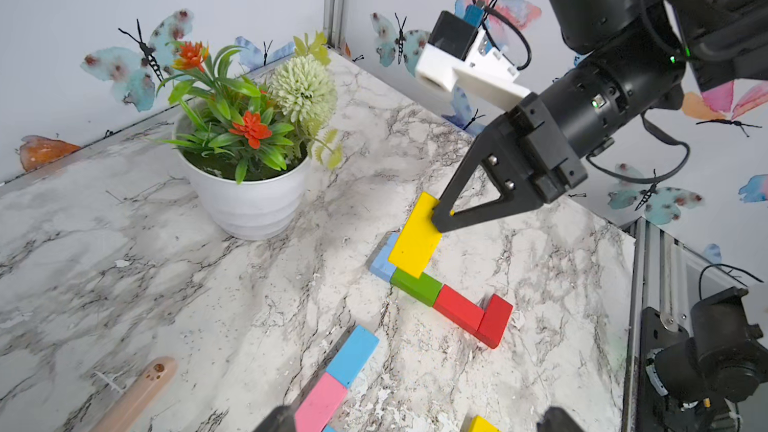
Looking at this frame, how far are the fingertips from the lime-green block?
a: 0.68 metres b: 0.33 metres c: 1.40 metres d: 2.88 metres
b: 0.33 metres

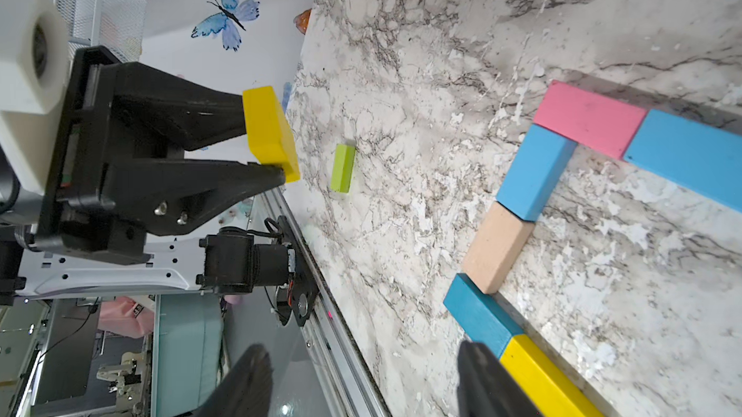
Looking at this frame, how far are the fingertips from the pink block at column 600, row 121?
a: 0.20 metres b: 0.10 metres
a: 0.20 metres

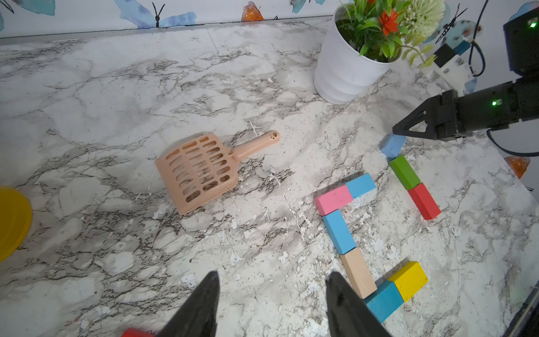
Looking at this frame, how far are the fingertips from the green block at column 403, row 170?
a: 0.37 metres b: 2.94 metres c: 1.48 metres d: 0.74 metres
a: 0.37 metres

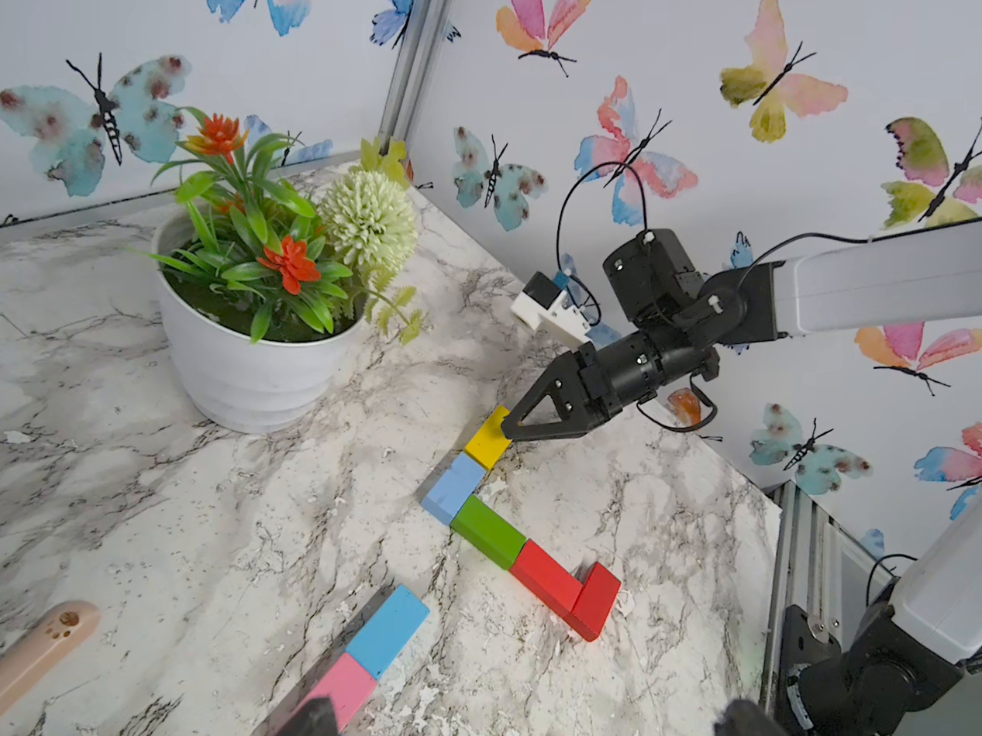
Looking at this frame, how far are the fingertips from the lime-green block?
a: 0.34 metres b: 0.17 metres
a: 0.34 metres

